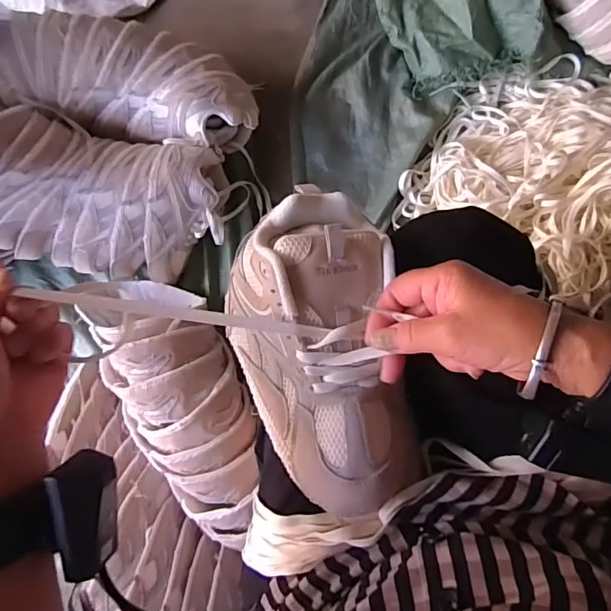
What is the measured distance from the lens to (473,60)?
2.406 ft

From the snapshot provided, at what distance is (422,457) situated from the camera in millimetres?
399

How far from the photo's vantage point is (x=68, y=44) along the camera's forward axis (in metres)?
0.72

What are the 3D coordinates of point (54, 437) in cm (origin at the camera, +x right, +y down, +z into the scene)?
(-35.9, 18.9, 74.2)

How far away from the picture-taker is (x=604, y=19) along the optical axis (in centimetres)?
65.8

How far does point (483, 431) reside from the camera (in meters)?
0.37

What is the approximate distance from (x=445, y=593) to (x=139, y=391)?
18.51 inches

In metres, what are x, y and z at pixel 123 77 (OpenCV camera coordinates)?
(-0.267, -0.342, 0.724)

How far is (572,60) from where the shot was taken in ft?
2.38

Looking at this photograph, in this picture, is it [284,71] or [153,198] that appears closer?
[153,198]

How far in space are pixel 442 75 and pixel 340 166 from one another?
0.720 feet

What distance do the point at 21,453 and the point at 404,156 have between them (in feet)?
2.19

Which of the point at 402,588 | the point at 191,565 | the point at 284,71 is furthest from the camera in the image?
the point at 284,71

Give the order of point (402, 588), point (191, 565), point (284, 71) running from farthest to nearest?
1. point (284, 71)
2. point (191, 565)
3. point (402, 588)

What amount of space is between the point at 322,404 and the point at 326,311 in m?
0.07

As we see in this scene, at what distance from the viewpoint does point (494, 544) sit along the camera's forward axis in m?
0.29

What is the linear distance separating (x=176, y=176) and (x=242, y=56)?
0.34 metres

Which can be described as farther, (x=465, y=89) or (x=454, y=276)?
(x=465, y=89)

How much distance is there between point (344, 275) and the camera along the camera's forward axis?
1.127 ft

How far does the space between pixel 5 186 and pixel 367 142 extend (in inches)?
21.70

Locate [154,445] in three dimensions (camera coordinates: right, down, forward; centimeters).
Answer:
(-19.9, 18.6, 67.8)

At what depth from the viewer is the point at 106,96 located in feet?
2.48
